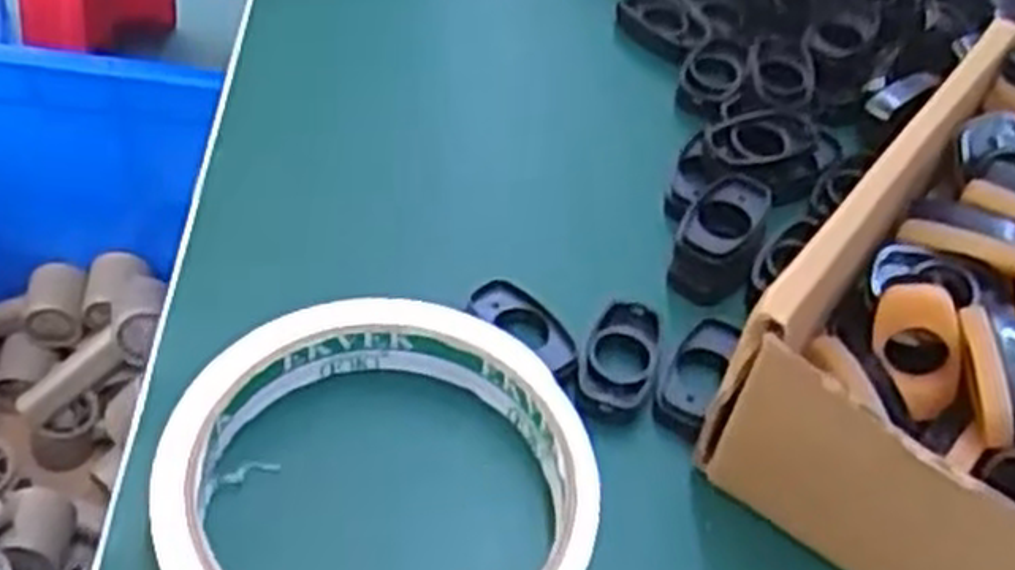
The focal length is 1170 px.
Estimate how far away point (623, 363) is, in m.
0.280
